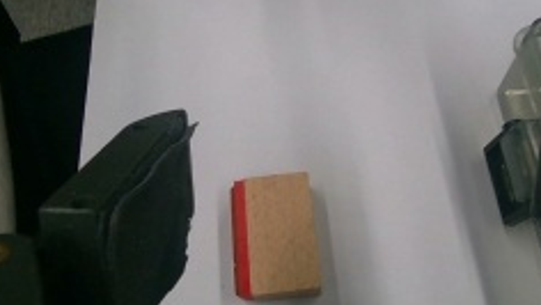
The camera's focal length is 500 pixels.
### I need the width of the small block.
1 in

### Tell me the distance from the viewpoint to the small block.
6 in

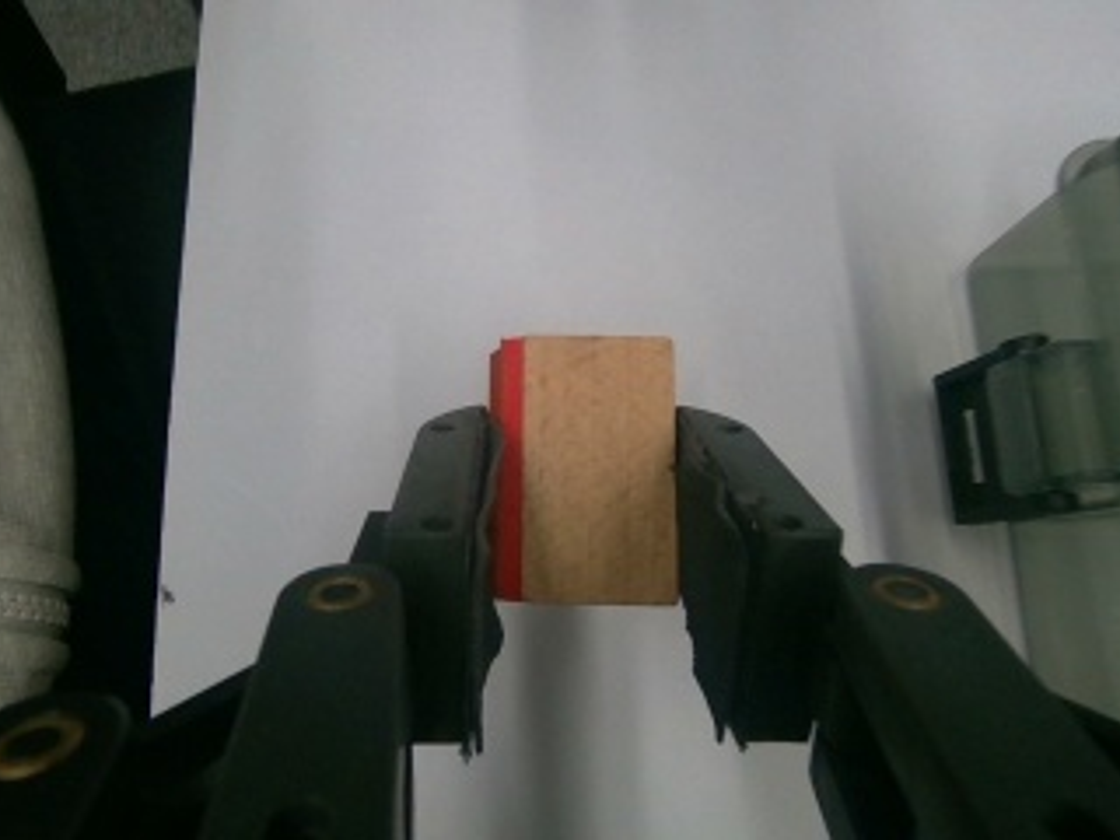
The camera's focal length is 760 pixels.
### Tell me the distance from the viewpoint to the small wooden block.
3 in

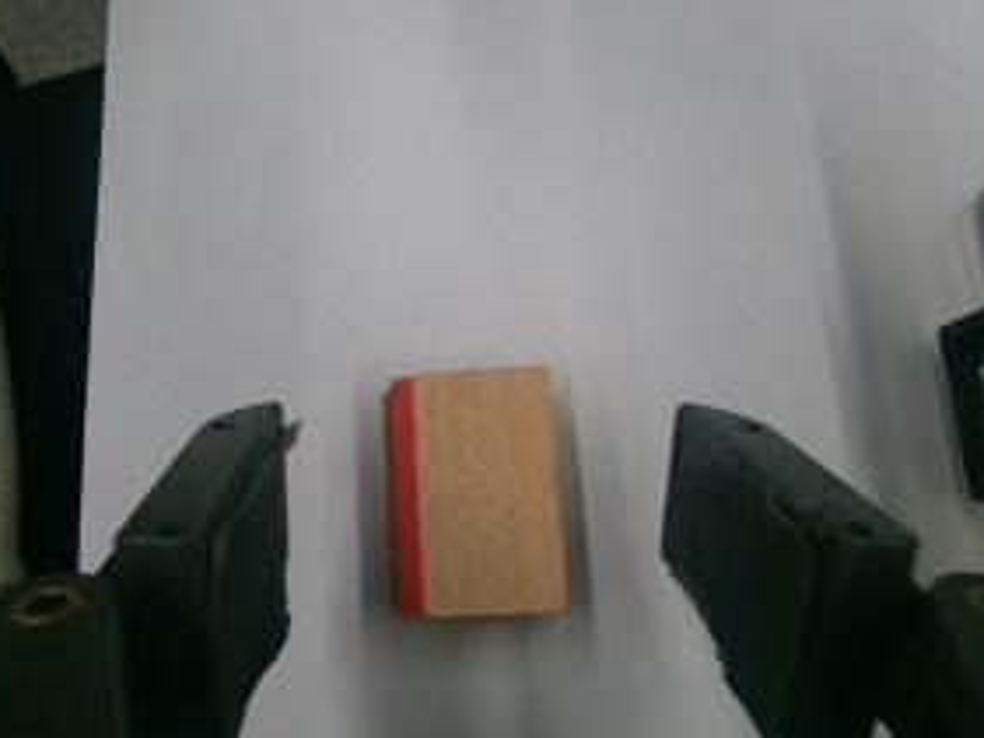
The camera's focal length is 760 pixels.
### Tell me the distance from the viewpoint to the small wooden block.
4 in

